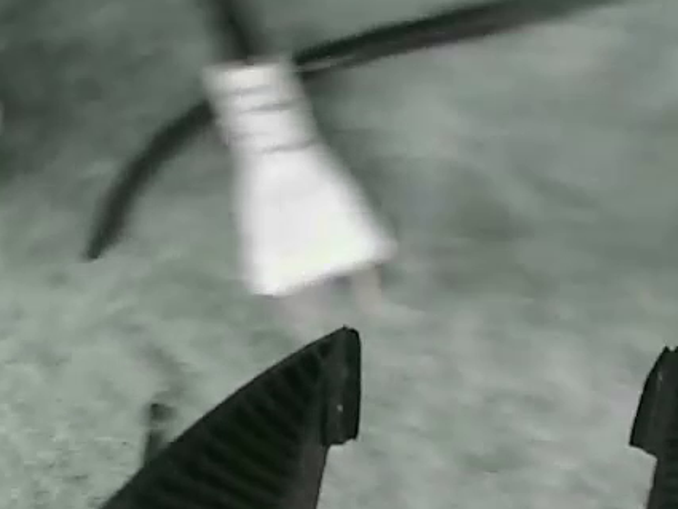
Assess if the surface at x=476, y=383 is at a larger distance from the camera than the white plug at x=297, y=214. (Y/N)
Y
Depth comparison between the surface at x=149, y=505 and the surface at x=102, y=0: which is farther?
I'd go with the surface at x=102, y=0.
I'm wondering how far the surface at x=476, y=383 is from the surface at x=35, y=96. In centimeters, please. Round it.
Close to 11 centimeters.
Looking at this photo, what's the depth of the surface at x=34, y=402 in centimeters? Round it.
Estimated at 18 centimeters.
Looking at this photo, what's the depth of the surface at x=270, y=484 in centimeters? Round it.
Somewhere near 10 centimeters.
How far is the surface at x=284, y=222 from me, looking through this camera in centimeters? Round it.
Depth: 13 centimeters.
